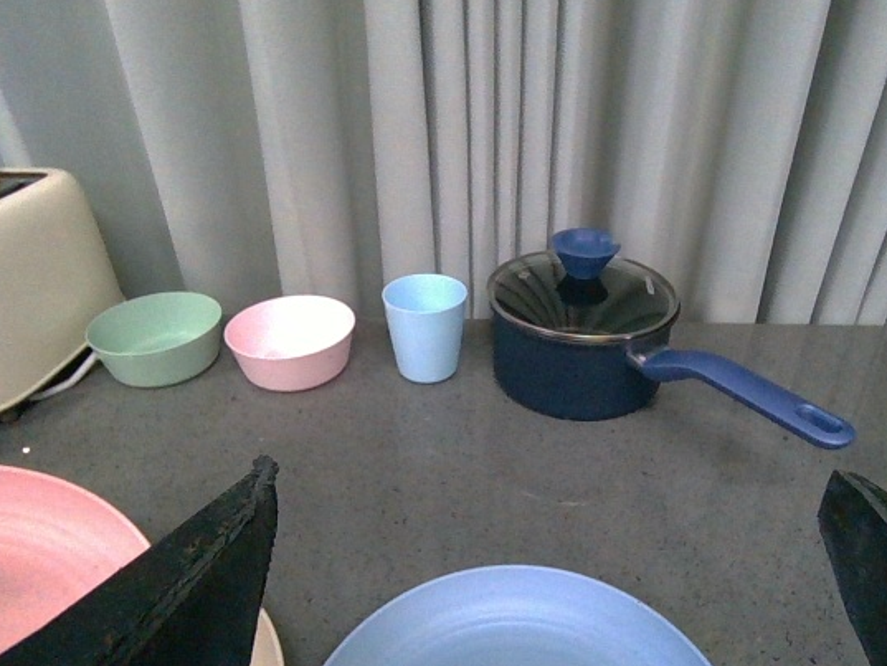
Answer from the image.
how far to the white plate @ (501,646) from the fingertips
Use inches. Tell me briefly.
12.2 in away.
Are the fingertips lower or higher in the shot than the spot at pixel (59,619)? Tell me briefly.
In the shot, the fingertips appear higher than the spot at pixel (59,619).
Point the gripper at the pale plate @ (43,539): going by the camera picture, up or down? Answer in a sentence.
Shift down.
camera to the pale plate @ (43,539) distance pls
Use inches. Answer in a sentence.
It's roughly 13.2 in from the lens.
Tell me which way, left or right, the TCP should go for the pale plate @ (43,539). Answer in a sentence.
The answer is left.
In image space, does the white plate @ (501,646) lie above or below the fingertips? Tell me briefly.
In the image, the white plate @ (501,646) is below the fingertips.
